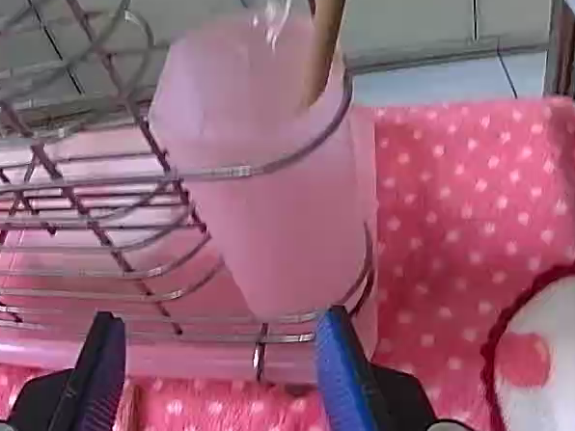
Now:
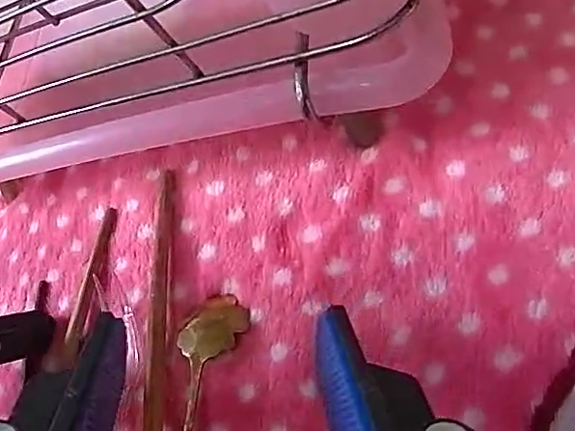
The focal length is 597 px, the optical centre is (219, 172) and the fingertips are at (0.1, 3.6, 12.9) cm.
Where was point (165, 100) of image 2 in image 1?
[146, 344]
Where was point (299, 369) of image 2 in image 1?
out of view
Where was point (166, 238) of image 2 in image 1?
out of view
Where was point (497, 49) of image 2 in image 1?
[412, 334]
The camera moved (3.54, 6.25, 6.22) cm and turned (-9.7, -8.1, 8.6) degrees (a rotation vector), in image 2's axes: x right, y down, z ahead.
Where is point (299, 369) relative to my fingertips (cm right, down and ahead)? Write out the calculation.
In image 1: out of view, so can't triangulate
Estimated depth ≈ 18.6 cm
Right of the camera ≈ 2.6 cm
Down from the camera ≈ 6.5 cm
From the fingertips = (right, down, depth) - fingertips = (2.6, 6.5, 18.6) - (0.1, 3.6, 12.9) = (2.5, 2.9, 5.7) cm
Between the fingers? no
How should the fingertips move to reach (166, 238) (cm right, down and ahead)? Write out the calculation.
In image 1: out of view, so can't triangulate
Estimated depth ≈ 23.8 cm
Right of the camera = (x - centre x) · depth / focal length = (166 - 219) · 23.8 / 597 = -2.1 cm
Down from the camera = (y - centre y) · depth / focal length = (238 - 172) · 23.8 / 597 = 2.6 cm
From the fingertips = (right, down, depth) - fingertips = (-2.1, 2.6, 23.8) - (0.1, 3.6, 12.9) = (-2.2, -1.0, 10.9) cm
Between the fingers? no
